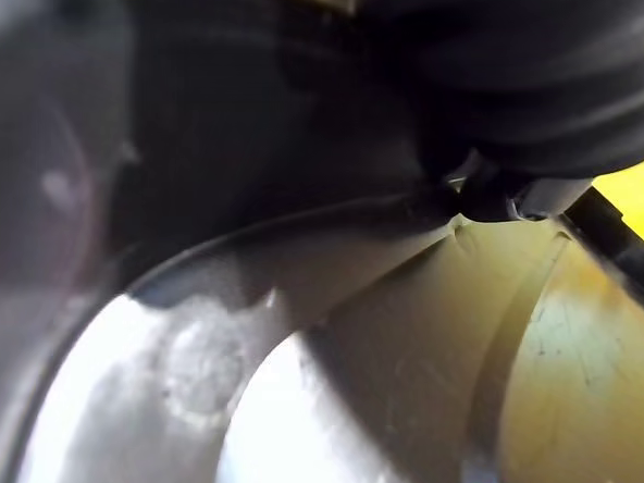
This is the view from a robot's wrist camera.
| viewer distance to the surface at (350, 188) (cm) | 9.8 |
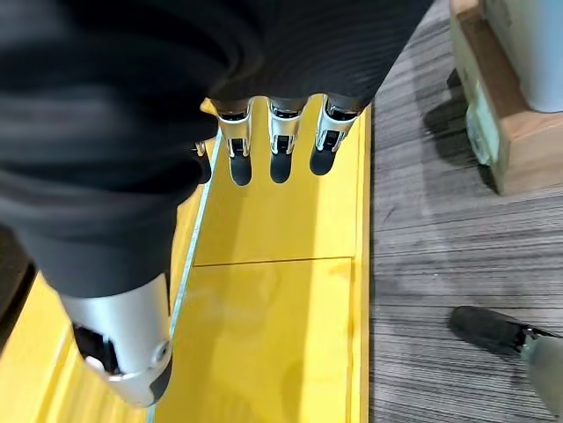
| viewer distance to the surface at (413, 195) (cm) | 59.0 |
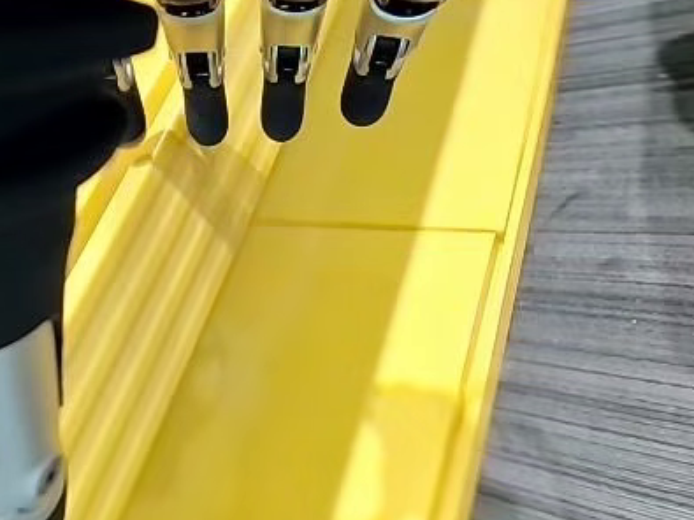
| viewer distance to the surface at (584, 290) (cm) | 61.4 |
